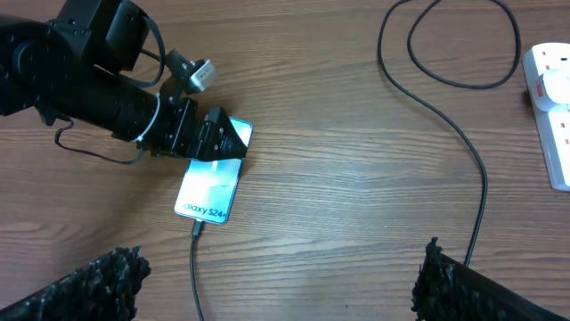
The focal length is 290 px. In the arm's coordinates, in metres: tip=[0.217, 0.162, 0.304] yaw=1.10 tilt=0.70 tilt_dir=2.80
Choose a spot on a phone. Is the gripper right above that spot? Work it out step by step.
Phone: at (208, 187)
Where the gripper would land: (308, 243)
Gap right in the image ≈ -0.146 m
Gap up in the image ≈ 0.079 m
Image right, in the arm's axes = (cos(yaw), sin(yaw)) = (cos(1.10), sin(1.10)) = (0.454, 0.891)
Image up, in the arm's axes = (-sin(yaw), cos(yaw)) = (-0.891, 0.454)
Move = gap right × image right + gap up × image up = -0.146 × (0.454, 0.891) + 0.079 × (-0.891, 0.454) = (-0.137, -0.094) m
Goal = tip + move = (0.217, 0.162) + (-0.137, -0.094) = (0.080, 0.068) m
Length of the move = √((-0.137)² + (-0.094)²) = 0.166 m
Lined up (within 0.02 m)? 0.166 ≥ 0.02, so no
